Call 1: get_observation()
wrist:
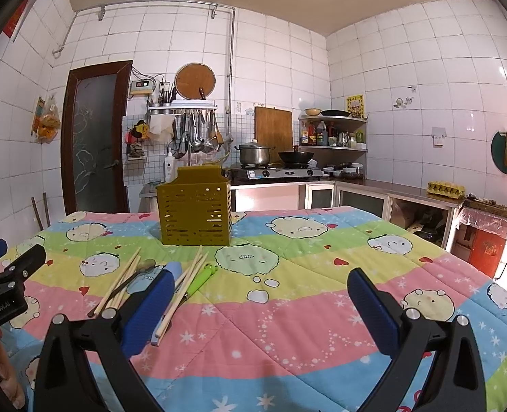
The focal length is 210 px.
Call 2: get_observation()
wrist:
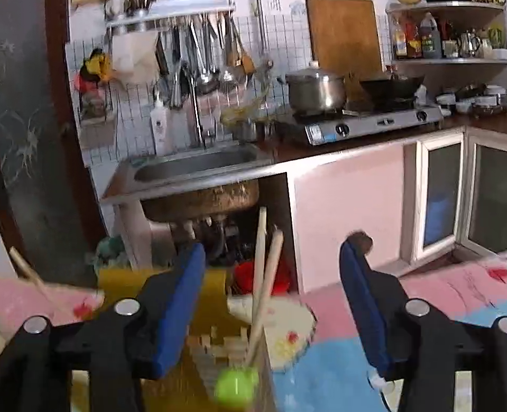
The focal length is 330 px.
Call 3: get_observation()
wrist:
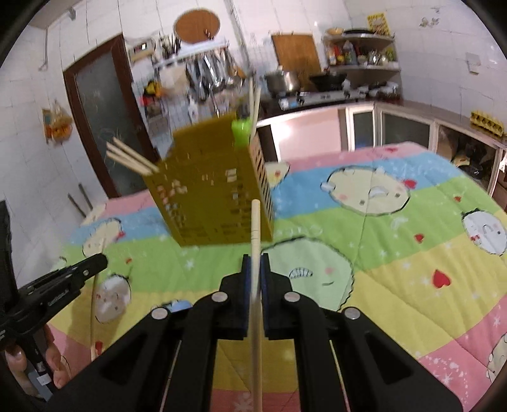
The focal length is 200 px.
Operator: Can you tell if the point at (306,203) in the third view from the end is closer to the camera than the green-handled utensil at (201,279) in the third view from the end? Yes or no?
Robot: no
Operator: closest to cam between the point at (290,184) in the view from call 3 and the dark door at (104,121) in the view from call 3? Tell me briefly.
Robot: The point at (290,184) in the view from call 3 is closer to the camera.
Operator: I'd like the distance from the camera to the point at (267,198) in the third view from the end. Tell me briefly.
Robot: Looks like 1.5 m.
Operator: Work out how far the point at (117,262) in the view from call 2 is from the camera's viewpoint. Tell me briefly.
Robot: I'd estimate 1.3 m.
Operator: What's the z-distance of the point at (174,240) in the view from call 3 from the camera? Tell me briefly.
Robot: The camera is 0.3 m from the point at (174,240) in the view from call 3.
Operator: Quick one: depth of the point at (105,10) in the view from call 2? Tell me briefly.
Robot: Approximately 1.2 m.
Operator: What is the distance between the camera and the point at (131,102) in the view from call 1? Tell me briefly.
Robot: About 1.4 m from the camera.
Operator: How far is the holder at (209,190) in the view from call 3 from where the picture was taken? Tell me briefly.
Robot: 0.2 m or so.
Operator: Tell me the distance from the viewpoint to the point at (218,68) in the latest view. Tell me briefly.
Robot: Looks like 1.2 m.
